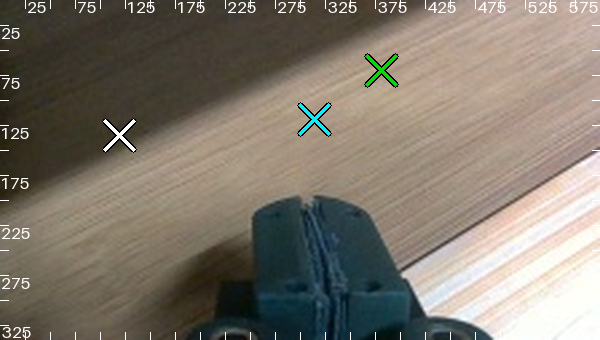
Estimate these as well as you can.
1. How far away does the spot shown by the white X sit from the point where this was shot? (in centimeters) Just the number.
13.9
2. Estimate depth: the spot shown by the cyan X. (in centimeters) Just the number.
14.5
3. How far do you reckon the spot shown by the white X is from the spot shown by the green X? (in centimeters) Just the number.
6.8
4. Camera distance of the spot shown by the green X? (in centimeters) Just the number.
15.5
